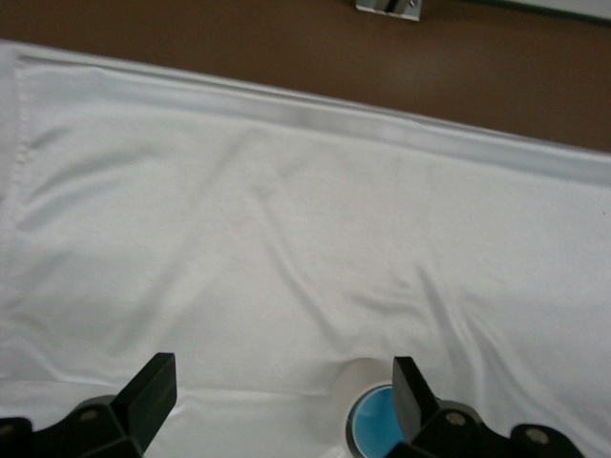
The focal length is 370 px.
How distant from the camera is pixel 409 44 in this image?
45.6cm

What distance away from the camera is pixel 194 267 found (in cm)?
42.3

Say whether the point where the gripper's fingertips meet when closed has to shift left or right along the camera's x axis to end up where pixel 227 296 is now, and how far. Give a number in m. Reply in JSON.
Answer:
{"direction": "left", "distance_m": 0.083}

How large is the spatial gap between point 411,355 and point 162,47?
46.9 cm

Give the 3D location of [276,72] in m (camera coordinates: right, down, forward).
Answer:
(-0.038, -0.192, 0.440)

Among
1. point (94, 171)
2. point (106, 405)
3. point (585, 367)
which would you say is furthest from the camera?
point (585, 367)

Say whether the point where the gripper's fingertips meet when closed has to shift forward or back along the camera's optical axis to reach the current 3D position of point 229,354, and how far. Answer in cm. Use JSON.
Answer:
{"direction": "forward", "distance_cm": 25.9}

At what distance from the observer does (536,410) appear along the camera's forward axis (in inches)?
17.82

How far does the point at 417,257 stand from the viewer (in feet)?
1.467

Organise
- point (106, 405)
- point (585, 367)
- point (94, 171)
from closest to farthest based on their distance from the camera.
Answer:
1. point (106, 405)
2. point (94, 171)
3. point (585, 367)

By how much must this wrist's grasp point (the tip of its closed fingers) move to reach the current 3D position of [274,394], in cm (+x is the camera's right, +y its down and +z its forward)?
(-2.9, 12.5, 26.2)

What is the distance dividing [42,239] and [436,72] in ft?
1.651

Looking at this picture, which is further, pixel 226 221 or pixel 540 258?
pixel 540 258

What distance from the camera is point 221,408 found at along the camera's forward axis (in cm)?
42.1

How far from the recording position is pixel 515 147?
18.24 inches

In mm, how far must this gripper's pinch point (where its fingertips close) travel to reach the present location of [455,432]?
83

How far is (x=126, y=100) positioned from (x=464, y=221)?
42.5cm

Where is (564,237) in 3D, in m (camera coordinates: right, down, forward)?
(0.325, 0.005, 0.465)

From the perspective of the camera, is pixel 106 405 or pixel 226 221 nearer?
pixel 106 405

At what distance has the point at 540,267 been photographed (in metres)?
0.461

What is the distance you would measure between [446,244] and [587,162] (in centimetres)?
21.9

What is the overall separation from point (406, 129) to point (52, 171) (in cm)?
41.3

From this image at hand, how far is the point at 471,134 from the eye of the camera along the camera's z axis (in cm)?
45.9

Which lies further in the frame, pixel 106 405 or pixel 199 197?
pixel 199 197

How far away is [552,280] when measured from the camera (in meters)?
0.461

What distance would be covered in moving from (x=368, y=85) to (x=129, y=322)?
15.50 inches

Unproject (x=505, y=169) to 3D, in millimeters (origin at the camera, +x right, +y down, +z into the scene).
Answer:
(247, -80, 461)
